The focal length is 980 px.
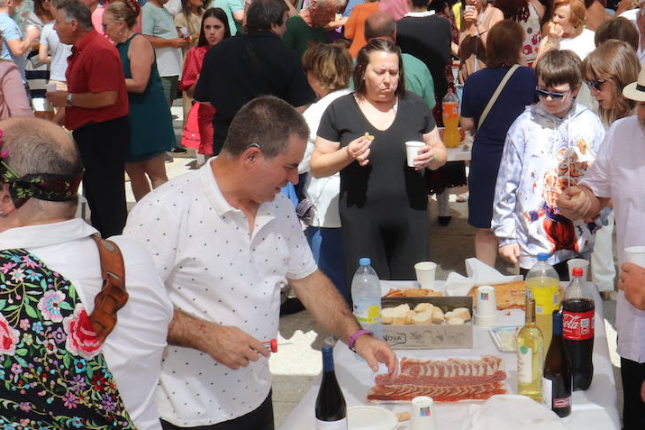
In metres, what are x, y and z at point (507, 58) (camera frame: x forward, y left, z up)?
(5.37, -1.03, 0.87)

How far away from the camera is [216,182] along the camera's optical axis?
2.95m

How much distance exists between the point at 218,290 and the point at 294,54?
3285mm

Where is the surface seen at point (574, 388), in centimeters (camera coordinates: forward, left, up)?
(295, -77, -53)

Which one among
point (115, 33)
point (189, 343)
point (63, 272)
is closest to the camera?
point (63, 272)

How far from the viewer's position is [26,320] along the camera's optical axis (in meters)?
2.04

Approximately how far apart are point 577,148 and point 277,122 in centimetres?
189

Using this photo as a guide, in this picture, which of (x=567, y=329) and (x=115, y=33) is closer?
(x=567, y=329)

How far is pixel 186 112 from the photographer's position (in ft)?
39.2

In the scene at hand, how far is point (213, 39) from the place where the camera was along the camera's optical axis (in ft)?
27.1

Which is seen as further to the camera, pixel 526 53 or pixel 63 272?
pixel 526 53

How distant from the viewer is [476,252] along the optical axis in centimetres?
544

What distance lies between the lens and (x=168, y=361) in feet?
9.88

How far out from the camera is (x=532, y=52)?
8372mm

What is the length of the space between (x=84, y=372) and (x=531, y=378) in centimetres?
138

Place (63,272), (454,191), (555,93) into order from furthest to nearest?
1. (454,191)
2. (555,93)
3. (63,272)

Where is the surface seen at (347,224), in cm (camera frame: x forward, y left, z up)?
(484, -12, -4)

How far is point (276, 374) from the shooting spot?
531 centimetres

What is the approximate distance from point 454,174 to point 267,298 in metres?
3.51

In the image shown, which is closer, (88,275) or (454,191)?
(88,275)

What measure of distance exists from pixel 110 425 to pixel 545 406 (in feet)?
4.15

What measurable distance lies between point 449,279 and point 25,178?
6.88ft

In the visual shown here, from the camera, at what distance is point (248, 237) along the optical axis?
2.99 meters
